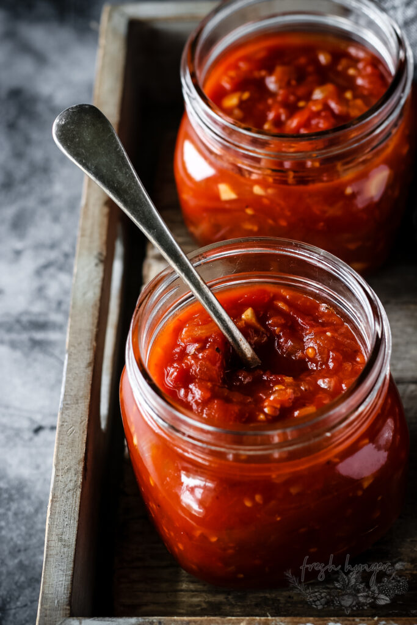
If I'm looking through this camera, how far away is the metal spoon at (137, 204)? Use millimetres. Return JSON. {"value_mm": 370}
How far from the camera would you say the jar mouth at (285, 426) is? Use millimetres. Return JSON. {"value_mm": 347}
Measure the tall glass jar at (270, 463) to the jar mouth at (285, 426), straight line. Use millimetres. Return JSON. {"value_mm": 12}
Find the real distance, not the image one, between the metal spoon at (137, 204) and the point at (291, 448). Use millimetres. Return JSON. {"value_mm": 89}
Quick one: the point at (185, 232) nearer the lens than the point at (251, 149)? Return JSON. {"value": false}
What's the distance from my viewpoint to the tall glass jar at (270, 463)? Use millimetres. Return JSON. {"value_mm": 350}
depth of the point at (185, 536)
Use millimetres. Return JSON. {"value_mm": 374}
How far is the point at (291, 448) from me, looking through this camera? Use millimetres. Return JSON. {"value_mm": 347}
